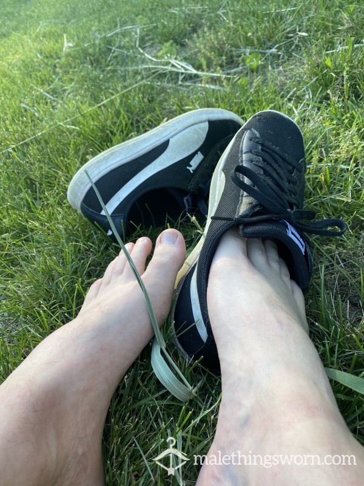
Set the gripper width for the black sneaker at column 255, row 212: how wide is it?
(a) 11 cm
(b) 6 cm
(a)
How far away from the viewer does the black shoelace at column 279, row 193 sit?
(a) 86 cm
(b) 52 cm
(b)
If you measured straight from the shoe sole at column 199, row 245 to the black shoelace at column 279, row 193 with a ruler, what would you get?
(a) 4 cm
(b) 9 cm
(b)
